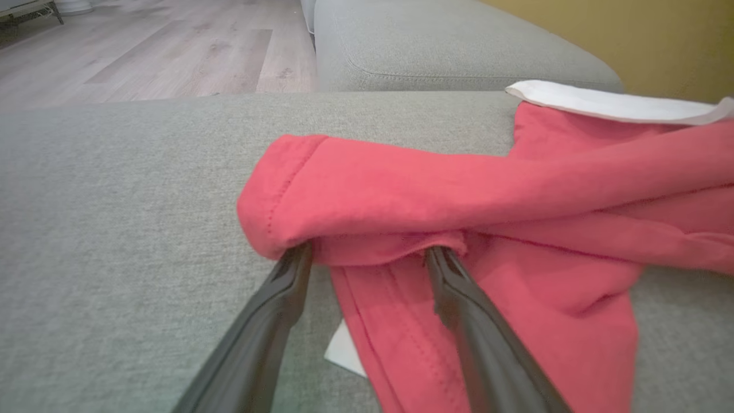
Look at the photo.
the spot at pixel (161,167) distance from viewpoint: 15.2cm.
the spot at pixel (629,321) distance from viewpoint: 9.2cm.
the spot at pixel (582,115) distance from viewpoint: 17.9cm.
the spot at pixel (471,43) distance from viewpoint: 47.9cm.
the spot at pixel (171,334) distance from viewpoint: 9.0cm.
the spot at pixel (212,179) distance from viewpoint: 14.5cm.
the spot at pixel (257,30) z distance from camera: 179.0cm.
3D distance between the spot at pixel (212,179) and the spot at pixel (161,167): 3.5cm.
